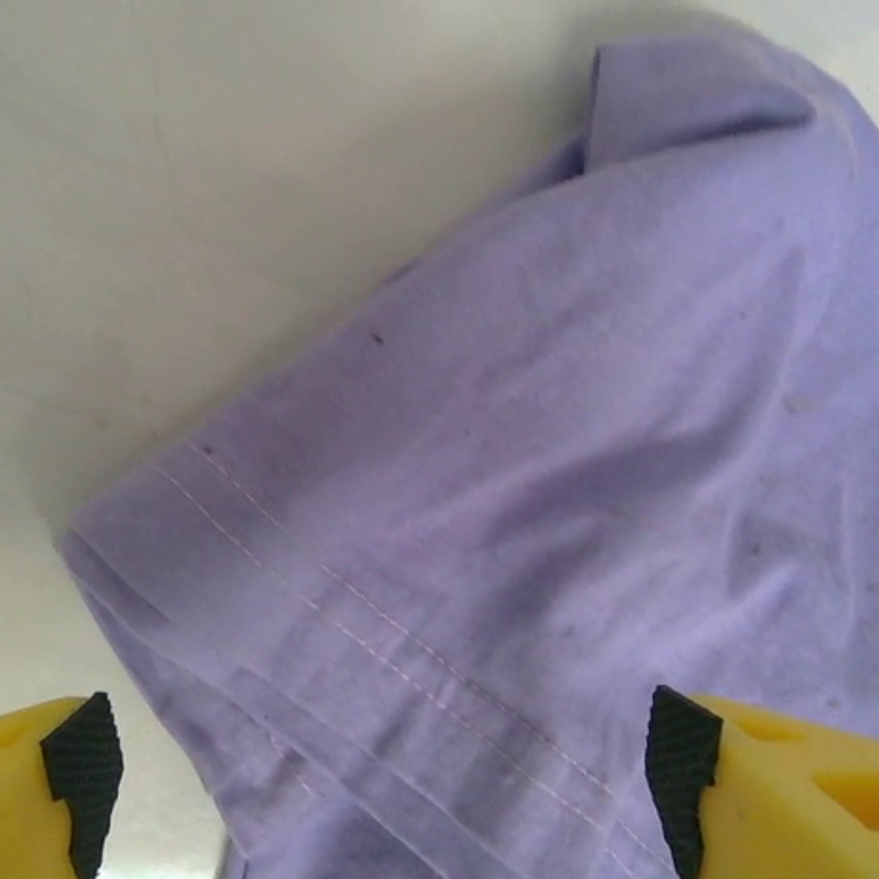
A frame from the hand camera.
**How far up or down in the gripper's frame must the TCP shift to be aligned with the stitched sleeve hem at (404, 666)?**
0.032 metres down

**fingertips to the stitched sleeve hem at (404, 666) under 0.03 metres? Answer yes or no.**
no

